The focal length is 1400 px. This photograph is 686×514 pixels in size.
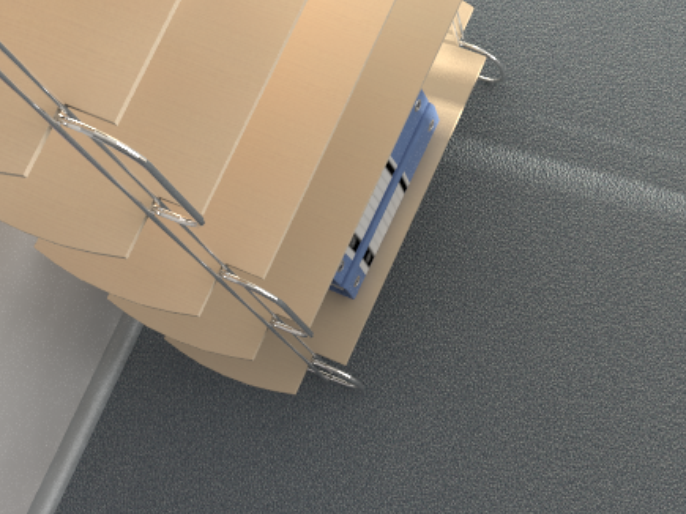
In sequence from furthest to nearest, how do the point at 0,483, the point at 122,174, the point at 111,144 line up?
1. the point at 0,483
2. the point at 122,174
3. the point at 111,144

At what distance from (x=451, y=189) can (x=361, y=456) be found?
1.54 ft

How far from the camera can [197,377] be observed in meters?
2.35

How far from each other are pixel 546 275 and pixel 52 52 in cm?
119

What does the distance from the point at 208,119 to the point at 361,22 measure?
352 millimetres

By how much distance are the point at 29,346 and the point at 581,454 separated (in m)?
0.86

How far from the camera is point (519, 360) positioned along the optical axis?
88.3 inches

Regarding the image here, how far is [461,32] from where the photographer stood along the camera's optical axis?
226cm

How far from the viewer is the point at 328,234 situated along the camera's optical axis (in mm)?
1961

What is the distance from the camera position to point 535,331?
2.25 meters

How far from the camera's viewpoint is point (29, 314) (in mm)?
2086

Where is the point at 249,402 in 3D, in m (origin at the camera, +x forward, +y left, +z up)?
(2.31, 0.15, -0.24)

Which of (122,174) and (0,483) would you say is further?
(0,483)

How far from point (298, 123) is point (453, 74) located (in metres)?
0.58

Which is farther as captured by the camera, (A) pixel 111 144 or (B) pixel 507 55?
(B) pixel 507 55

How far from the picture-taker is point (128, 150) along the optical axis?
1251mm

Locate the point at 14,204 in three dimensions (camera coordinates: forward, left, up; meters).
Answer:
(1.51, 0.34, 0.05)

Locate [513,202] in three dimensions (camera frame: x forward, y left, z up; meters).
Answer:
(2.32, -0.28, 0.09)

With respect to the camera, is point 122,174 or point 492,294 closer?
point 122,174

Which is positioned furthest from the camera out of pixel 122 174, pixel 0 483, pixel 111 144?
pixel 0 483

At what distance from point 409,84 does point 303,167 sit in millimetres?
339

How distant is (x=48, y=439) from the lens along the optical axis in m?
2.28

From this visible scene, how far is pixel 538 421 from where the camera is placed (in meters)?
2.21
